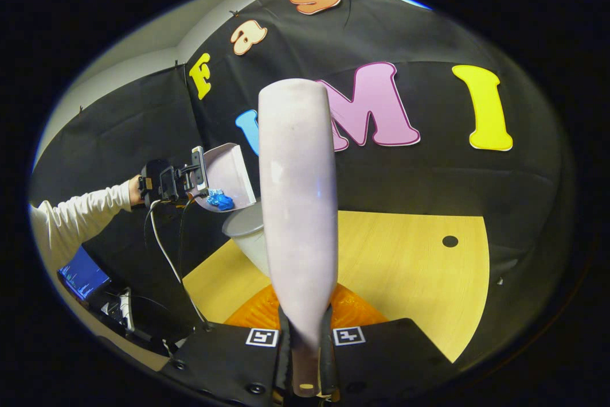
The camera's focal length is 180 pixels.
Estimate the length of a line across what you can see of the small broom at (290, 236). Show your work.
Physical span ≈ 3.8 cm
Edge pixels: (265, 238), (337, 235)
Apparent span = √((337 - 265)² + (238 - 235)²) = 72 px
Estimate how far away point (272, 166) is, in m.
0.086
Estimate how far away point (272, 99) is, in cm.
8.2
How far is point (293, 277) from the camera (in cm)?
8.9
